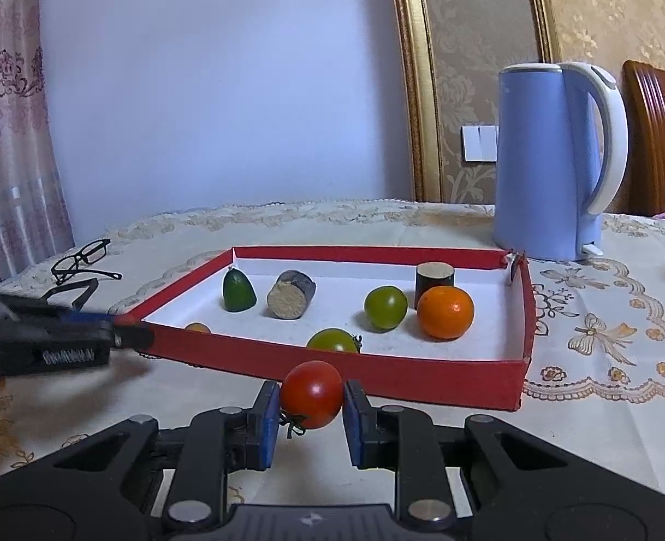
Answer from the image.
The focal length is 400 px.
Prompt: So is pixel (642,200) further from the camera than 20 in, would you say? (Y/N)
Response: Y

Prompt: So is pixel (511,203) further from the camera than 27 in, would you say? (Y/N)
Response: N

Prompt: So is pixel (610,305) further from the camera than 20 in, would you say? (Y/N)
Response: N

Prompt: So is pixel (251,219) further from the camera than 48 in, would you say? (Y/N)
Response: N

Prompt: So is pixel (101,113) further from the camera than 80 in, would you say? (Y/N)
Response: N

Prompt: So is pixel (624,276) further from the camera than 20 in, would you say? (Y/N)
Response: N

